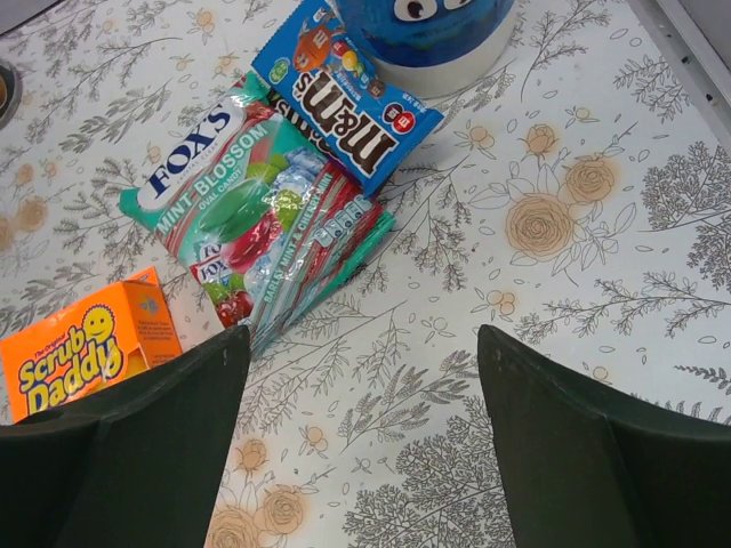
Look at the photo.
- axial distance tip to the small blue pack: 0.168 m
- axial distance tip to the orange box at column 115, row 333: 0.071 m
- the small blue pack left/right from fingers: 0.003 m to the right
